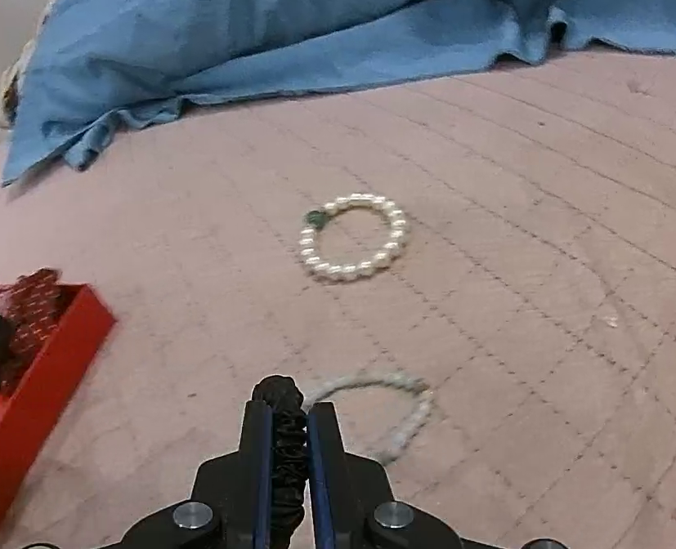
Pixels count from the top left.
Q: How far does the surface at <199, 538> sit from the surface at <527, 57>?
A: 42.1 cm
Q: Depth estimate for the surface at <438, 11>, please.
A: 42.7 cm
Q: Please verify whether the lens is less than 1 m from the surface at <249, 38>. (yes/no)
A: Yes
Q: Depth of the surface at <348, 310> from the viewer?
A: 25.8 cm
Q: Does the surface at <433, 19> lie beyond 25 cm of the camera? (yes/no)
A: Yes
